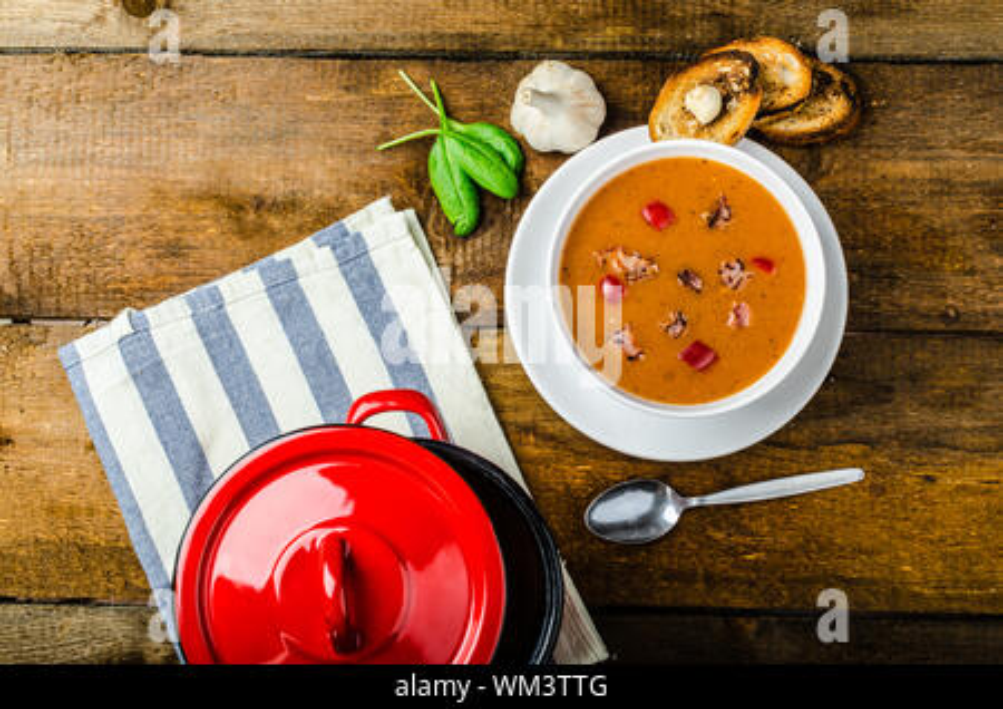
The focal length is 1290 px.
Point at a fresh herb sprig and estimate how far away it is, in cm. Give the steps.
Position in the image: (466, 161)
Opposite edges: (404, 72), (502, 197)
Apparent span = sqrt((502 - 404)^2 + (197 - 72)^2) = 159 px
Real span ≈ 10.9 cm
Depth = focal length * real span / apparent span = 1290 * 10.9 / 159 = 88.4 cm
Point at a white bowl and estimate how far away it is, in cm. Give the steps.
Position in the image: (785, 204)
Opposite edges: (614, 159), (792, 368)
Apparent span = sqrt((792 - 614)^2 + (368 - 159)^2) = 275 px
Real span ≈ 17.3 cm
Depth = focal length * real span / apparent span = 1290 * 17.3 / 275 = 81.2 cm
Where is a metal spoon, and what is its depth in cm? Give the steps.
Position in the image: (667, 507)
Opposite edges: (585, 520), (863, 473)
Apparent span = sqrt((863 - 585)^2 + (520 - 473)^2) = 282 px
Real span ≈ 19.4 cm
Depth = focal length * real span / apparent span = 1290 * 19.4 / 282 = 88.7 cm
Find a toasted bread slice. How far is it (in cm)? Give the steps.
Position in the image: (723, 85)
Opposite edges: (649, 130), (758, 72)
Apparent span = sqrt((758 - 649)^2 + (130 - 72)^2) = 123 px
Real span ≈ 8.1 cm
Depth = focal length * real span / apparent span = 1290 * 8.1 / 123 = 85.0 cm
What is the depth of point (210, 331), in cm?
90.1
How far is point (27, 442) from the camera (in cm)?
91.4
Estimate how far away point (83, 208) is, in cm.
92.1
